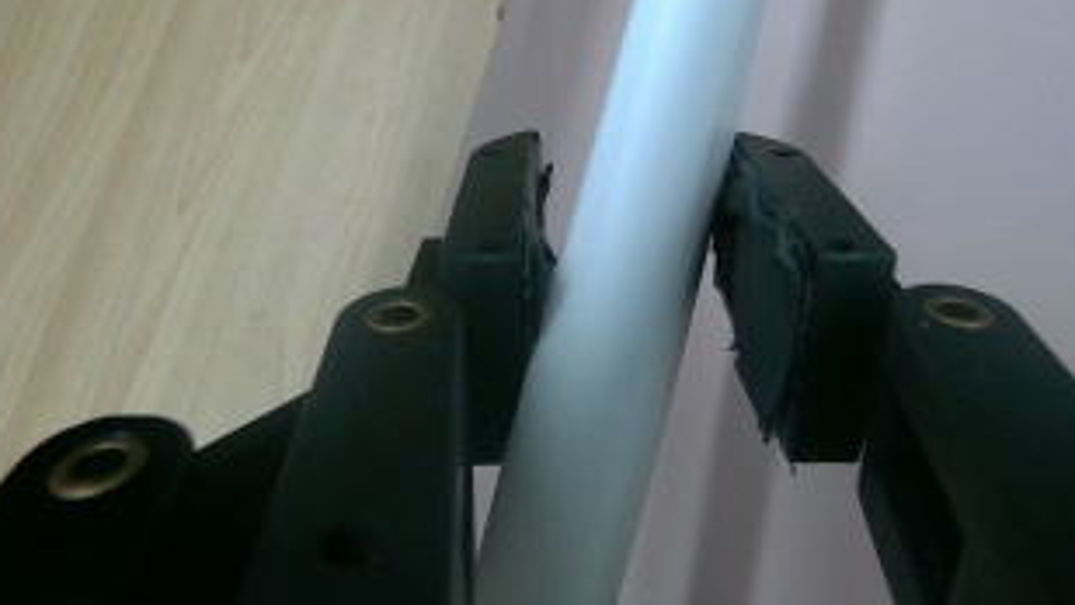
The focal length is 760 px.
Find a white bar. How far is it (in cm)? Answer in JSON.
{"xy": [603, 366], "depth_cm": 8.9}
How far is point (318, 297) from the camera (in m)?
0.33
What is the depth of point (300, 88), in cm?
34.9
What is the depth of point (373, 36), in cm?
35.3
